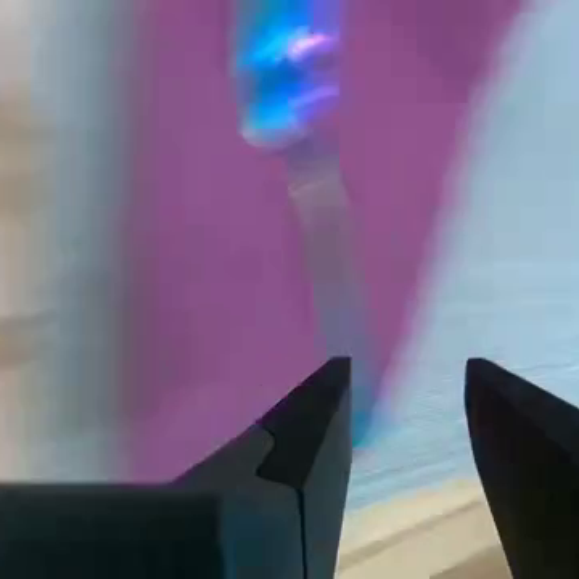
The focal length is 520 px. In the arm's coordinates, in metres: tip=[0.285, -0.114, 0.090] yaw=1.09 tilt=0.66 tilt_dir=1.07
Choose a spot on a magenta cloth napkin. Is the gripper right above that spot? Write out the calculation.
Magenta cloth napkin: pixel (221, 338)
Spot straight below the gripper: (230, 274)
Gap right in the image ≈ -0.006 m
Gap up in the image ≈ -0.023 m
Image right, in the arm's axes = (cos(yaw), sin(yaw)) = (cos(1.09), sin(1.09)) = (0.462, 0.887)
Image up, in the arm's axes = (-sin(yaw), cos(yaw)) = (-0.887, 0.462)
Move = gap right · image right + gap up · image up = -0.006 · (0.462, 0.887) + (-0.023) · (-0.887, 0.462) = (0.018, -0.016) m
Goal = tip + move = (0.285, -0.114) + (0.018, -0.016) = (0.303, -0.130) m
Distance to move = √(0.018² + (-0.016)²) = 0.024 m
Lined up (within 0.02 m)? 0.024 ≥ 0.02, so no
